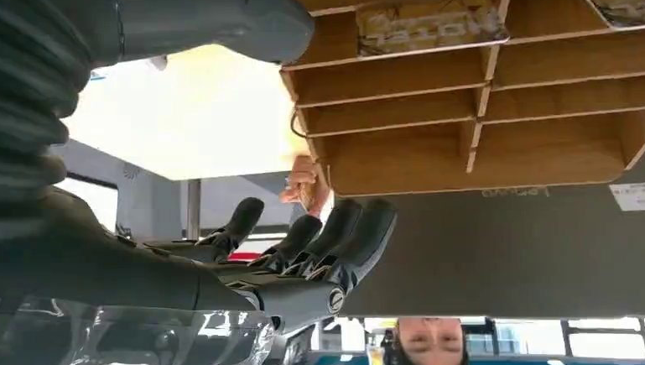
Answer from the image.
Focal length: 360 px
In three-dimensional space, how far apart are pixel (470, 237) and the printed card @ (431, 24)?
I get 245 mm.
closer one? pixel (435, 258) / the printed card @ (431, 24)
That's the printed card @ (431, 24).
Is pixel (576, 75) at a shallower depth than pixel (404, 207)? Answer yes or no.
yes
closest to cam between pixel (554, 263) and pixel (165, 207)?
I'd say pixel (554, 263).
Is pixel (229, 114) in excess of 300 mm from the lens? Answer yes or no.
yes
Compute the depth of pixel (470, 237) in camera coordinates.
Approximately 340 mm.
